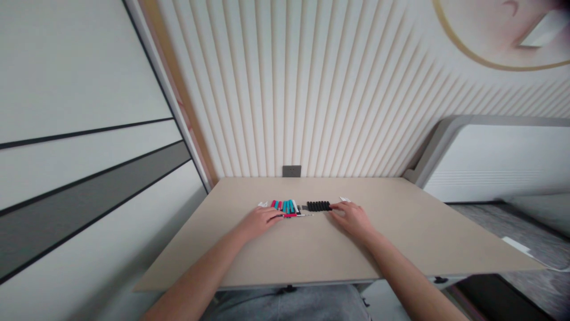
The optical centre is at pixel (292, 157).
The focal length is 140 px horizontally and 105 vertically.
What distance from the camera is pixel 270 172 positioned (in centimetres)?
68.7

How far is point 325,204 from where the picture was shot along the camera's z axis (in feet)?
1.687

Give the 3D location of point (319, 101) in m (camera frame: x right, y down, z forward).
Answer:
(0.097, -0.266, 0.502)

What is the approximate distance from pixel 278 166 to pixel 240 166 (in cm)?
17.8

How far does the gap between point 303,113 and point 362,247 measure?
0.569 meters

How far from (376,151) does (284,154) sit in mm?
428

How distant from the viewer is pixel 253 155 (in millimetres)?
621

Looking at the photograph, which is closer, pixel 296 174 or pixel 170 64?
pixel 170 64

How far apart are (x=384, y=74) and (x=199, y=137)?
2.362ft

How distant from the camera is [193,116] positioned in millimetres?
498

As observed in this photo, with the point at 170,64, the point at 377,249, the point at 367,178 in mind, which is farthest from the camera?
the point at 367,178

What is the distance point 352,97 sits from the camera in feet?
1.638

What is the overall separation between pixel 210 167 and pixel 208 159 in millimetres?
59

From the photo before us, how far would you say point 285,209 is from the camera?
48.2 centimetres

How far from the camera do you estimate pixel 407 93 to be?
1.656ft

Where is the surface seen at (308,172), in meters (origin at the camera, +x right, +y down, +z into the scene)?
(0.080, 0.098, 0.701)

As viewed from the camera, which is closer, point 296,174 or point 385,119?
point 385,119

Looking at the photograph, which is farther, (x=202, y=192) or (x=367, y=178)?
(x=367, y=178)

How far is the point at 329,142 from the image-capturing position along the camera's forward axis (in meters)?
0.605

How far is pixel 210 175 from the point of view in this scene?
680mm

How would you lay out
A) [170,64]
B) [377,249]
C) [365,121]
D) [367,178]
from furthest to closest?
1. [367,178]
2. [365,121]
3. [170,64]
4. [377,249]

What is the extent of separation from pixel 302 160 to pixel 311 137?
0.145 meters

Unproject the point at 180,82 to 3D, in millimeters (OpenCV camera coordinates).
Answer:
(-346, -309, 434)
